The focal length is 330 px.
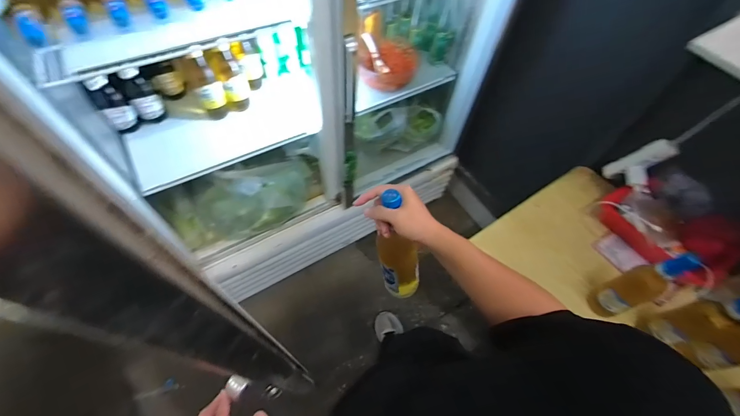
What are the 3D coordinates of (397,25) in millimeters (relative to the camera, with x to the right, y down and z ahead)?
(91, -610, 1113)

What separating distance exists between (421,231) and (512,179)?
1.127 metres

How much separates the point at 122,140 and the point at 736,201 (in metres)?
1.584

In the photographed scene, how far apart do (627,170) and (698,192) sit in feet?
0.556

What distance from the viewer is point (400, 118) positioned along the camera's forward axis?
117.6 cm

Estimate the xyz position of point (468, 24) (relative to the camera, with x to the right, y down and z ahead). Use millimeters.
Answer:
(306, -568, 1031)

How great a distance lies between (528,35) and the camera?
1.115 m

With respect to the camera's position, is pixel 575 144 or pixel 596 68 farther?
pixel 575 144

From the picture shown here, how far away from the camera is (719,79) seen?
0.626 metres

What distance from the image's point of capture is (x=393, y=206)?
0.478m

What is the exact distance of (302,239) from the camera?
4.282 feet

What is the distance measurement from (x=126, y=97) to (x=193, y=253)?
506mm

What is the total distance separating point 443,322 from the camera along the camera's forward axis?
140.2cm

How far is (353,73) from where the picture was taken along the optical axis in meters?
0.762

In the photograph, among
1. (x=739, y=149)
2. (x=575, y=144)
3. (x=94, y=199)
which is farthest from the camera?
(x=575, y=144)

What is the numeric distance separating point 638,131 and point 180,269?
1.070 meters

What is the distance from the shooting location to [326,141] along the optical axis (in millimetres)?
1023

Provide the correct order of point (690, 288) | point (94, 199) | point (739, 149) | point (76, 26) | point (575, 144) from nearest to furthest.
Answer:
point (94, 199)
point (76, 26)
point (739, 149)
point (690, 288)
point (575, 144)

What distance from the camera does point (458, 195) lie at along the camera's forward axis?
1702 millimetres

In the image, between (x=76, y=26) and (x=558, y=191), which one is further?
(x=558, y=191)

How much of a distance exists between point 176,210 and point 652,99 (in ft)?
4.375

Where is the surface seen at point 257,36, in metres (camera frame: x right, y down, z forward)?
(-0.331, -0.508, 0.983)

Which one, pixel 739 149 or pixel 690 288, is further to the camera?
pixel 690 288
